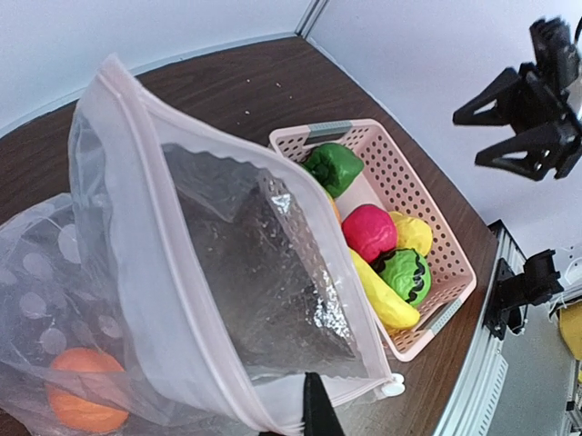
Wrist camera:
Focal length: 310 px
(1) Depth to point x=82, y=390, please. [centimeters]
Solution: ~12.6cm
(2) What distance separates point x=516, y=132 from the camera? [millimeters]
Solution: ~245mm
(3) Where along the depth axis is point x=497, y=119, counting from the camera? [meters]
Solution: ~0.244m
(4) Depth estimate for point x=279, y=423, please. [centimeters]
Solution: ~6.3cm
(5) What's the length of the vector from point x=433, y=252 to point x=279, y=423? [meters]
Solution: ~0.428m
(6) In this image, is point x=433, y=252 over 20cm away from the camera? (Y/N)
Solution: Y
